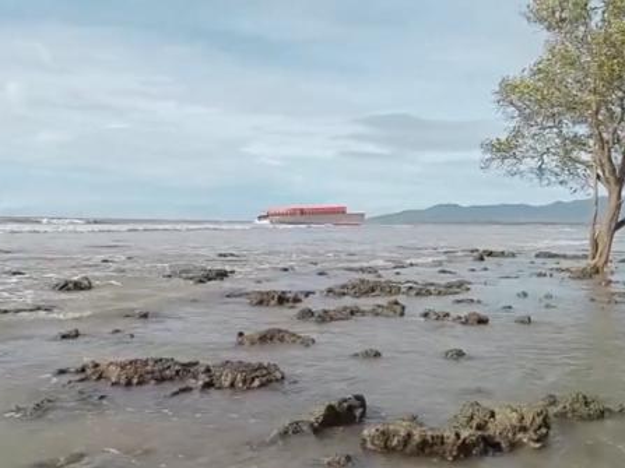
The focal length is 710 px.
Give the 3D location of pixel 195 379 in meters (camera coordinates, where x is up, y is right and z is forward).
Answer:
(-1.95, -1.57, 9.47)

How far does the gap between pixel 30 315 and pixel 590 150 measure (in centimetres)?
2104

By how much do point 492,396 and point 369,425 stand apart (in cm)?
212

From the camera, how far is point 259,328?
14.1m

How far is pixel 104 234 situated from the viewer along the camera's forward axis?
69296 millimetres

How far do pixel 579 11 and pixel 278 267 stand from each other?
1575 cm

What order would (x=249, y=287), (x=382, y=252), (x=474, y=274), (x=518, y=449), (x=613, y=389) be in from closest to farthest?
(x=518, y=449), (x=613, y=389), (x=249, y=287), (x=474, y=274), (x=382, y=252)

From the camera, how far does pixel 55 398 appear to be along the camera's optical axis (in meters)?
8.48

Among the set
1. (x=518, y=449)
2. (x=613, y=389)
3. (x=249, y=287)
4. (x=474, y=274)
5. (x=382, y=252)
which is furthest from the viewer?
(x=382, y=252)

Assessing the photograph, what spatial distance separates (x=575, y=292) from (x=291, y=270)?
12290 mm

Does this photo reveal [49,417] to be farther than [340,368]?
No

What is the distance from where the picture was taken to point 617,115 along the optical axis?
81.9 feet

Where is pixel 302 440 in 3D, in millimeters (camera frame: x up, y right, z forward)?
(-2041, -97, 6972)

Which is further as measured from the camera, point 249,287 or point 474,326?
point 249,287

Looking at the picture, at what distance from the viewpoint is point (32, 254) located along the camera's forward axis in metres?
35.6

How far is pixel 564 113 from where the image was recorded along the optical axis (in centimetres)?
2607

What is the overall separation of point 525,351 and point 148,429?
269 inches

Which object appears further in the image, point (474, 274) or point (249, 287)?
point (474, 274)

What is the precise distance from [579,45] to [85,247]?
3083cm

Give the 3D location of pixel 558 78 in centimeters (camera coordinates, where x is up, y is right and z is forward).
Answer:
(555, 880, 2534)

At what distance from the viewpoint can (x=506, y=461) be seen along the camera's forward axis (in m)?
6.41

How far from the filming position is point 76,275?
2494 cm

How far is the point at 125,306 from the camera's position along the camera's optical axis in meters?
17.3
